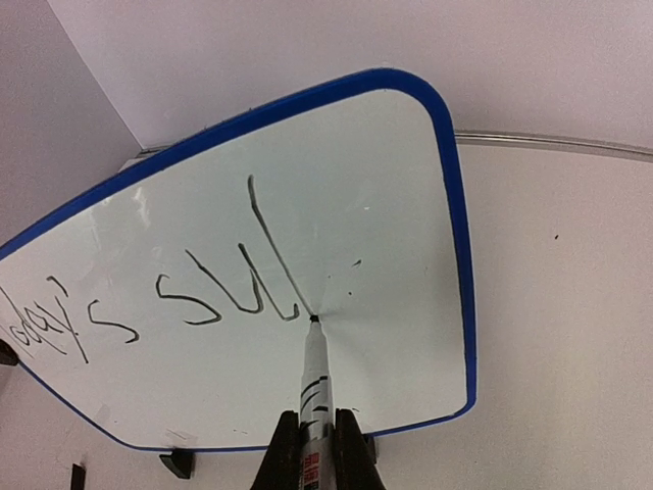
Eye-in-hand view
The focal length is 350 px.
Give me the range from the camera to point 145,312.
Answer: Approx. 14.3 cm
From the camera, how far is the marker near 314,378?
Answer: Approx. 10.5 cm
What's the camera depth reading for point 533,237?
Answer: Approx. 29.0 cm
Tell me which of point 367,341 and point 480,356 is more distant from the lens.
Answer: Point 480,356
